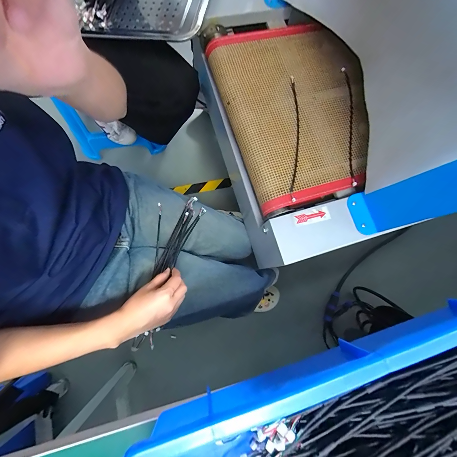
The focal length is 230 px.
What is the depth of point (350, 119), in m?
0.491
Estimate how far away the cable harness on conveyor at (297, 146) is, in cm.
47.7
